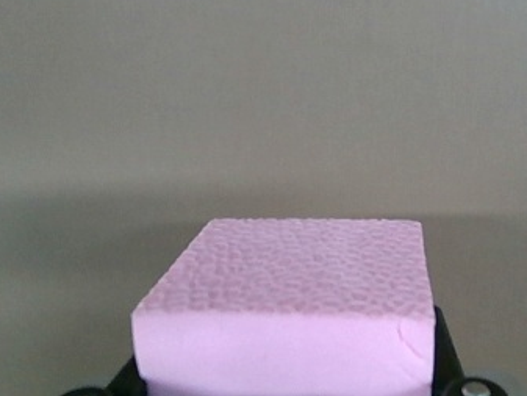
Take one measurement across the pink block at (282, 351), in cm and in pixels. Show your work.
Physical size ≈ 5.9 cm
Opposite edges: (135, 351), (432, 351)
Size in pixels = 432 − 135 = 297 px
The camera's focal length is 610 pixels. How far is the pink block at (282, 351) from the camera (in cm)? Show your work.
Depth = focal length × physical size ÷ size in pixels = 610 × 5.9 ÷ 297 = 12.1 cm
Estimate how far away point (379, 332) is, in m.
0.115
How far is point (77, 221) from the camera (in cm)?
23.6
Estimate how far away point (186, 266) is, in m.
0.137
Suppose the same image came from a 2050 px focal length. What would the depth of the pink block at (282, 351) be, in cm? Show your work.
Depth = focal length × physical size ÷ size in pixels = 2050 × 5.9 ÷ 297 = 40.7 cm
